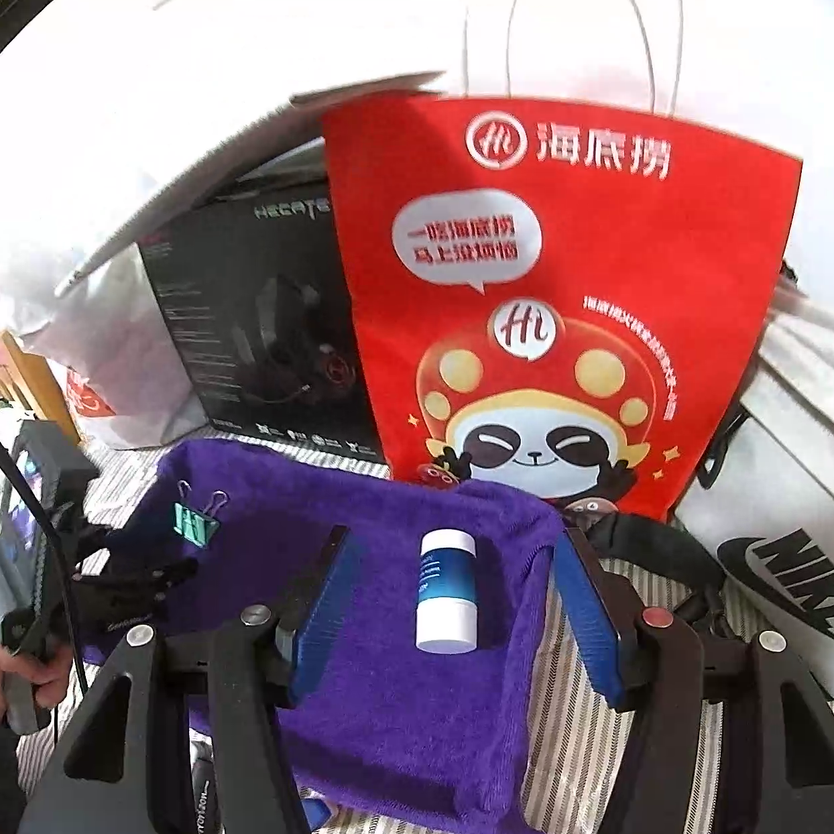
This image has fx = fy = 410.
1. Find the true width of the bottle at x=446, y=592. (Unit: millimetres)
Looks like 34 mm.
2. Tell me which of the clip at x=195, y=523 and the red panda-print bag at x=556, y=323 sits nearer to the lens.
The red panda-print bag.
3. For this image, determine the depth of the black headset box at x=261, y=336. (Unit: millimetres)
Close to 282 mm.
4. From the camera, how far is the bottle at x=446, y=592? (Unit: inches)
9.0 in or so.
